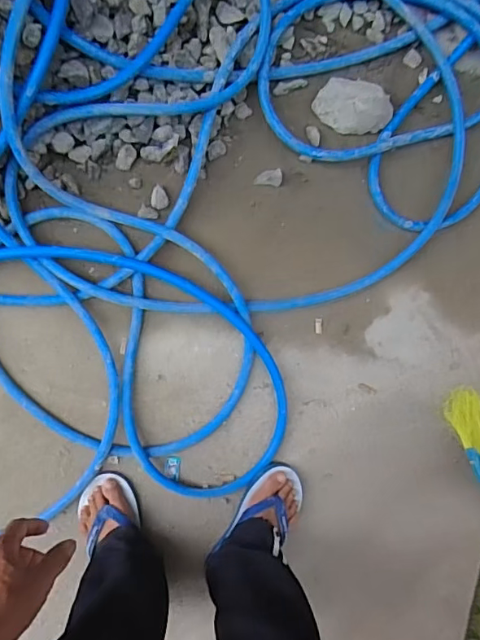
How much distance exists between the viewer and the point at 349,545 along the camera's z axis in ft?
3.20

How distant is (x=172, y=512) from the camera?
2.989ft

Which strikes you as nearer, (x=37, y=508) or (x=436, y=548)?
(x=37, y=508)

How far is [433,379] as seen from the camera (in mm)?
957

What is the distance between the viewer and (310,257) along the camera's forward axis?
0.94 meters

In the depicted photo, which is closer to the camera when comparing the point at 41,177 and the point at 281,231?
the point at 41,177

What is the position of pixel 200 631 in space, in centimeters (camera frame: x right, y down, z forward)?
(-7.3, 57.7, 94.2)

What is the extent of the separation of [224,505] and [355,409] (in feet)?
0.97

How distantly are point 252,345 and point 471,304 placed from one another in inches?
16.73

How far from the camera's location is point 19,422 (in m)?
0.87

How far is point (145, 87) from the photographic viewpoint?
831mm

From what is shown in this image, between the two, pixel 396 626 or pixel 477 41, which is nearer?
pixel 477 41

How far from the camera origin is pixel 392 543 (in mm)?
981

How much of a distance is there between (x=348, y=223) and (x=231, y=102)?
0.966 ft

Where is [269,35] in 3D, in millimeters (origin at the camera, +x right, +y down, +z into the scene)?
(49, -469, 838)

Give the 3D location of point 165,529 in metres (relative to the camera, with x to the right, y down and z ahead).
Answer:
(-0.134, 0.377, 0.914)

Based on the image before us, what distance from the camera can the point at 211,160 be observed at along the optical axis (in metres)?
0.88

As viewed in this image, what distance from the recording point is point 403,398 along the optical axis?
957 mm

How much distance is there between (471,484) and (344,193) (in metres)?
0.58

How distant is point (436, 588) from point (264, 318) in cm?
60.9

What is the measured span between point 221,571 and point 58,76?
812 mm
